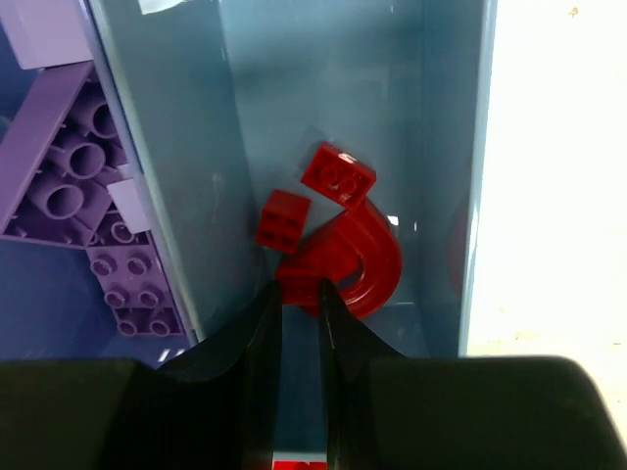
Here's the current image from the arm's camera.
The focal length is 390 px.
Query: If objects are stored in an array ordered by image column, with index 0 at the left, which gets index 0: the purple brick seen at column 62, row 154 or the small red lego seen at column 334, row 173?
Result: the purple brick
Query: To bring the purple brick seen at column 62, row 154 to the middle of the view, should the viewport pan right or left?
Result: left
